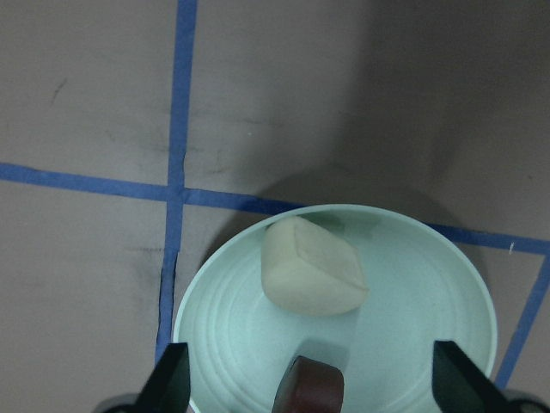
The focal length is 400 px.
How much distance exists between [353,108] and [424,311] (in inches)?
5.45

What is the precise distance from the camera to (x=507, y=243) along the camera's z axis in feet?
0.815

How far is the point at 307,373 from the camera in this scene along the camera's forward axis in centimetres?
25.4

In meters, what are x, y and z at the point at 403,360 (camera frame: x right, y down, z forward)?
(0.086, 0.106, 0.273)

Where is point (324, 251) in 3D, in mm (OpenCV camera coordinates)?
(24, 24, 212)

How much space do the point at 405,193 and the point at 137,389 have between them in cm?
23.4

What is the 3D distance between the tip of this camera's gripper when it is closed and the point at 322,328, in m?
0.111

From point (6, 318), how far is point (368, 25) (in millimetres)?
297

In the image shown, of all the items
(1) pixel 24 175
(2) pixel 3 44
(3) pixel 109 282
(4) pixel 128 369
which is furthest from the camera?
(4) pixel 128 369

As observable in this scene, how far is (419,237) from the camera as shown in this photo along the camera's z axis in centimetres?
22.4

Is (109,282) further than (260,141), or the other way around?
(109,282)

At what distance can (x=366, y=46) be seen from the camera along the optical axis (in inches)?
8.41

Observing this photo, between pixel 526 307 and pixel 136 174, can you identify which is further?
pixel 526 307

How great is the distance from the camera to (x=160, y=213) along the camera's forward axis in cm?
24.6

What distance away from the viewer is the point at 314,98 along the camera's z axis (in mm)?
222

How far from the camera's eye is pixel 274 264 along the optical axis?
203mm

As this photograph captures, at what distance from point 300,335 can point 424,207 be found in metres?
0.117

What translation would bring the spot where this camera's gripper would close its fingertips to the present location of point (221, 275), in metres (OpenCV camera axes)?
(-0.048, -0.015, 0.089)

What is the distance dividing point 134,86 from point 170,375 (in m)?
0.162

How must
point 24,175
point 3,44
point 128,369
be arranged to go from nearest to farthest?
1. point 3,44
2. point 24,175
3. point 128,369

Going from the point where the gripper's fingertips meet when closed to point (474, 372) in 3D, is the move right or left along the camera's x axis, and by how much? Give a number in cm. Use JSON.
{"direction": "right", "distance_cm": 4.8}

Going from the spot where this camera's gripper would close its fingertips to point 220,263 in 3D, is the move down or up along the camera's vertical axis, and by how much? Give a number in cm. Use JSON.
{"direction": "up", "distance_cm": 2.4}

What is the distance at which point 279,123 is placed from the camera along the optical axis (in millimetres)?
227

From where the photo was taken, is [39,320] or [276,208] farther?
[39,320]

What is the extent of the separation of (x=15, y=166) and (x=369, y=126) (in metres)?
0.211

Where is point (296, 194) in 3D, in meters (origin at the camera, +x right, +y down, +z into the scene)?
(0.011, -0.007, 0.240)

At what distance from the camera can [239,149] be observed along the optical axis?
0.232 metres
